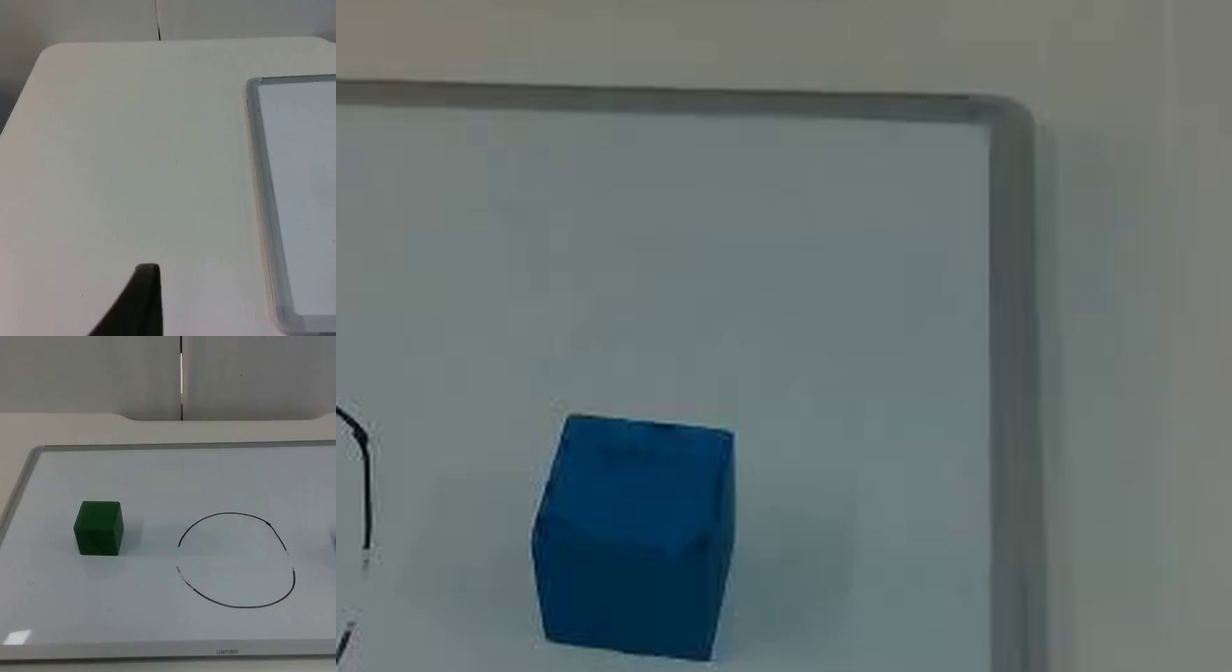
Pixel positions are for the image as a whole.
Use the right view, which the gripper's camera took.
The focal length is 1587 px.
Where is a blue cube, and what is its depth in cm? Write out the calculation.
Position in the image: (635, 536)
Edges: (620, 653), (646, 422)
Apparent size = sqrt((646 - 620)^2 + (653 - 422)^2) = 232 px
Real size ≈ 6.8 cm
Distance = focal length * real size / apparent size = 1587 * 6.8 / 232 = 46.5 cm
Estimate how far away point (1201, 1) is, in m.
0.685
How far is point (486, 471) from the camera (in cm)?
51.8
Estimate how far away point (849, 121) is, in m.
0.631
